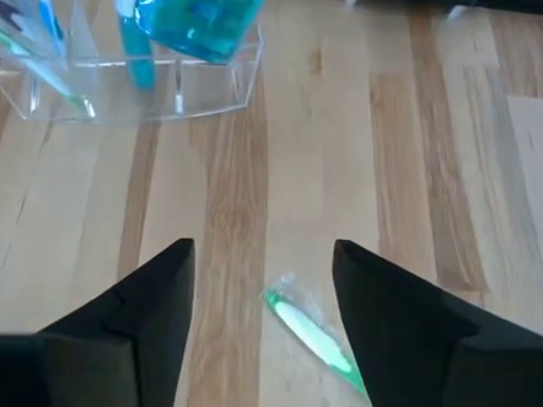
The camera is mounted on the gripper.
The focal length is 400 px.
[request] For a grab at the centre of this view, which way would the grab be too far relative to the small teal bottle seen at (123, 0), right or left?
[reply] right
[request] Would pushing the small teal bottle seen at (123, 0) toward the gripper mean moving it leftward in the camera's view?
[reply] no
